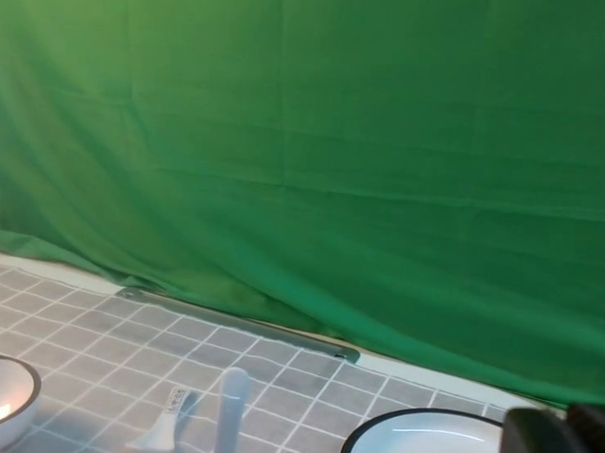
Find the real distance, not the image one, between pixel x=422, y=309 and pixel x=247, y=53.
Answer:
They're about 31.5 centimetres apart.
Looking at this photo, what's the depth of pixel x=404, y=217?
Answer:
Around 73.8 centimetres.
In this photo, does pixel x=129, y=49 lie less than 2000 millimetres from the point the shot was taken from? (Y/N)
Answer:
Y
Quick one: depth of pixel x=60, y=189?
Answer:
It's about 90.5 centimetres away.
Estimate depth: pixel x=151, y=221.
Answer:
I'd say 86.1 centimetres.
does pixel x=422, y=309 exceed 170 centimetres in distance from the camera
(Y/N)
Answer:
N
